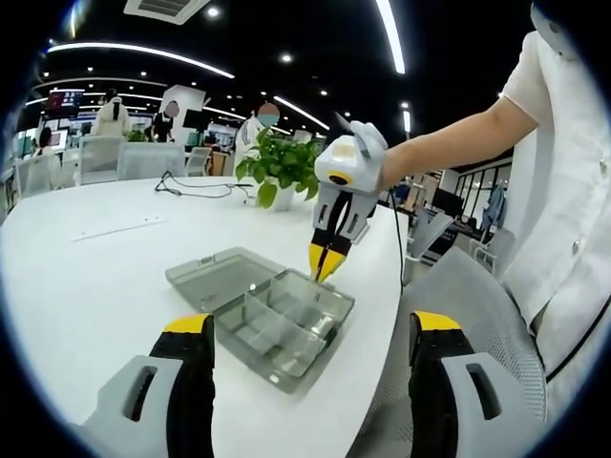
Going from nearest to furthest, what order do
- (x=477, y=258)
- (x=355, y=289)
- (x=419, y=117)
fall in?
(x=355, y=289), (x=477, y=258), (x=419, y=117)

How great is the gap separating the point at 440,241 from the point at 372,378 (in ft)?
9.976

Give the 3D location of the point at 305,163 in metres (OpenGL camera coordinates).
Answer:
(-0.014, 0.231, -0.696)

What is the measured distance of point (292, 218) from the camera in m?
0.733

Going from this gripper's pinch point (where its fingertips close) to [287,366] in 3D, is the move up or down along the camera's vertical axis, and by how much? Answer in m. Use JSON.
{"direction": "down", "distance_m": 0.099}

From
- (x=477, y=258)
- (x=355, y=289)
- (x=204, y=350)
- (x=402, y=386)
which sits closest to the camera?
(x=204, y=350)

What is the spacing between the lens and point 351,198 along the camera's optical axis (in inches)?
10.41

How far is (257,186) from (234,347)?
1055 mm

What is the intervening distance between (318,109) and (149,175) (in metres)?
4.978

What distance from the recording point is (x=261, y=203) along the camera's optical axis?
70.2 centimetres

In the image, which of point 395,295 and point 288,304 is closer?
point 288,304

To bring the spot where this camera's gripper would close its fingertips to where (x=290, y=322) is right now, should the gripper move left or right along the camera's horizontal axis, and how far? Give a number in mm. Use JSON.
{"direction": "left", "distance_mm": 24}

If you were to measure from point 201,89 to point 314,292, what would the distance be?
608.7 cm

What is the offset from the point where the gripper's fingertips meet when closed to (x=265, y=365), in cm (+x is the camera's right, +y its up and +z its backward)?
(-4.4, -6.9, -3.5)

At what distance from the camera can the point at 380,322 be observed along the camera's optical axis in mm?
296

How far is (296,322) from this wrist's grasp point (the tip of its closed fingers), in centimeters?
16.6

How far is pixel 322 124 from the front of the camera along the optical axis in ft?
17.276

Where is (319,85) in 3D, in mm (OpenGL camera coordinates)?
(214, 3199, -3688)

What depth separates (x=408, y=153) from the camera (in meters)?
0.255

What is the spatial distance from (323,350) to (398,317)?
0.211 metres

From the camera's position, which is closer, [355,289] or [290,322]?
[290,322]

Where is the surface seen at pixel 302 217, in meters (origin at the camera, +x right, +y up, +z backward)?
(-0.029, 0.043, -0.777)

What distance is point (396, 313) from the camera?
1.075 ft

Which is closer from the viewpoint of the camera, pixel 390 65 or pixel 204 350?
pixel 204 350

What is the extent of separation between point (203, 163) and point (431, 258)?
377.3 cm

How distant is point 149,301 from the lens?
19.9 centimetres

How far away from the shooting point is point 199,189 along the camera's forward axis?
0.812 meters
